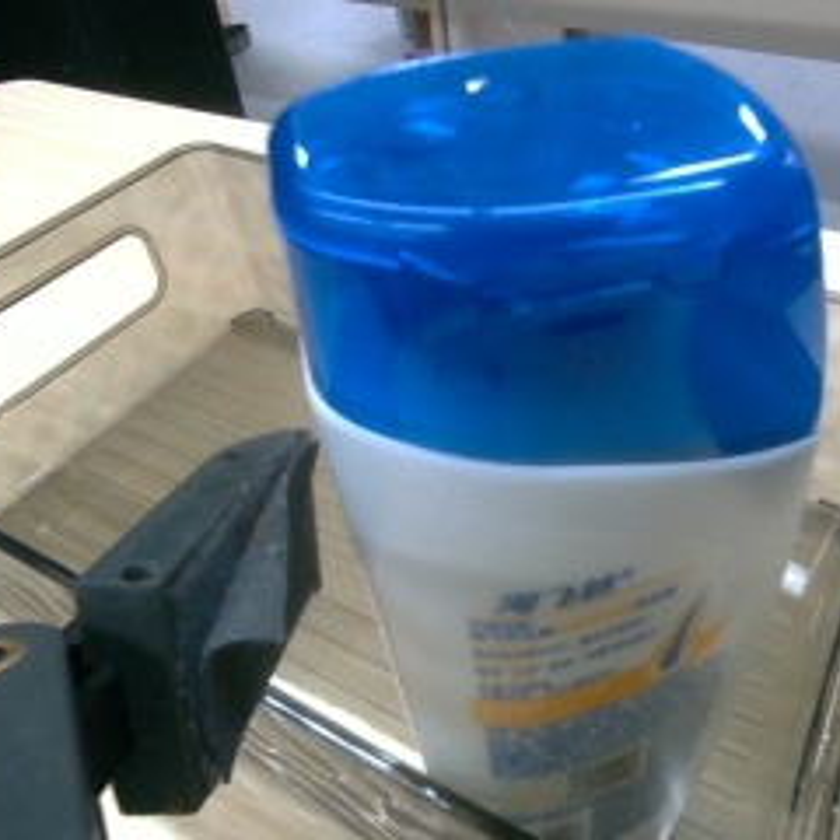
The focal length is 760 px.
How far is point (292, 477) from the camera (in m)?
0.090
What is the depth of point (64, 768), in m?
0.049
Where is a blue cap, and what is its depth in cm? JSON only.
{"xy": [544, 201], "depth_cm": 5.2}
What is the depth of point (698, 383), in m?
0.064
